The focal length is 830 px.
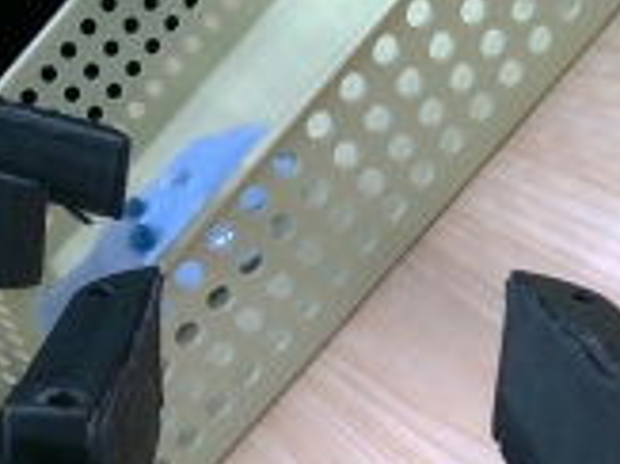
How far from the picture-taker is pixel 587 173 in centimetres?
27.4

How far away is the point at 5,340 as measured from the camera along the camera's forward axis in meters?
0.379

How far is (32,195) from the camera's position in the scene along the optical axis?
0.167 meters

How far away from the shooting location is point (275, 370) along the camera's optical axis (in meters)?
0.286

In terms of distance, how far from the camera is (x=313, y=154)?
0.253 meters

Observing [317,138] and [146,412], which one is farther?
[317,138]

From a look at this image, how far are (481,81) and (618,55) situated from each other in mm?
51

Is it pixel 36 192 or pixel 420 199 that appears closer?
pixel 36 192

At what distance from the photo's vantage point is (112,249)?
35.6 centimetres

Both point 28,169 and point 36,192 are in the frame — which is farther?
point 28,169

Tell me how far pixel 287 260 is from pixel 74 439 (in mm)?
199

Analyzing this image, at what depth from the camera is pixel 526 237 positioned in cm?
27.3

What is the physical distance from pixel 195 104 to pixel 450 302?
0.212 m

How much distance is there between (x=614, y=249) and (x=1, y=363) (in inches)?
10.18

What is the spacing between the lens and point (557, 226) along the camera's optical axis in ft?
0.883

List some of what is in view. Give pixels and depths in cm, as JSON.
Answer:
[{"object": "basket", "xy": [355, 100], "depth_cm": 25.5}]

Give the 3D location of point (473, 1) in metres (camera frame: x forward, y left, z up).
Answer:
(0.272, -0.051, 0.073)

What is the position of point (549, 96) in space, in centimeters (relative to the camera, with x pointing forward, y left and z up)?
(30.0, -8.4, 4.7)
